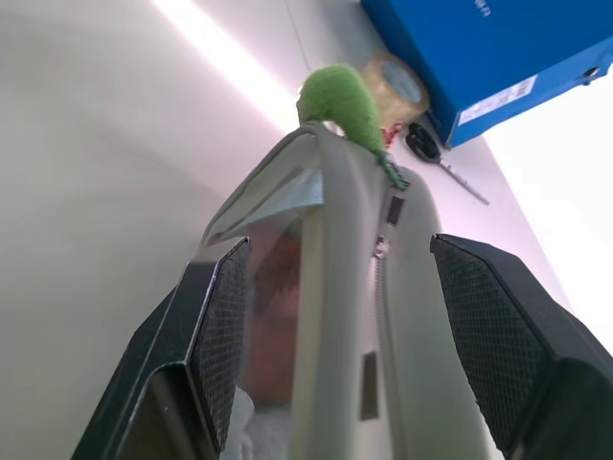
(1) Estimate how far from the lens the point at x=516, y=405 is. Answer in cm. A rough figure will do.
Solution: The camera is 6 cm from the point at x=516, y=405.
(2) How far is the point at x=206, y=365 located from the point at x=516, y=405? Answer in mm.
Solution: Best guess: 53 mm.
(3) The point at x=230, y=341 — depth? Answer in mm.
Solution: It's about 77 mm away.
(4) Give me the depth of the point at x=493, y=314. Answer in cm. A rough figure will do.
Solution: Estimated at 7 cm.
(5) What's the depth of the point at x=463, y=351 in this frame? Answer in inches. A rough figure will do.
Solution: 3 in from the camera.
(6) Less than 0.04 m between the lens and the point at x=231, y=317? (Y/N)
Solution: N
